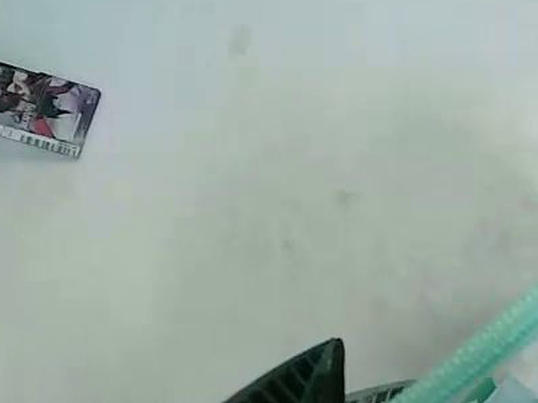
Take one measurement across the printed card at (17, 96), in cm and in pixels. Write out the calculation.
Real size ≈ 3.9 cm
Opposite edges: (5, 137), (25, 70)
Apparent size = √((25 − 5)² + (137 − 70)²) = 70 px
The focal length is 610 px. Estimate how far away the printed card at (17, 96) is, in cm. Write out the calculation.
Depth = focal length × real size ÷ apparent size = 610 × 3.9 ÷ 70 = 34.0 cm
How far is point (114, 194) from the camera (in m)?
0.381
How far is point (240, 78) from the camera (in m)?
0.386
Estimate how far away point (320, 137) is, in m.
0.370
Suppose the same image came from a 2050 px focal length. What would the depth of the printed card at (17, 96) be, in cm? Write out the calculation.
Depth = focal length × real size ÷ apparent size = 2050 × 3.9 ÷ 70 = 114.2 cm
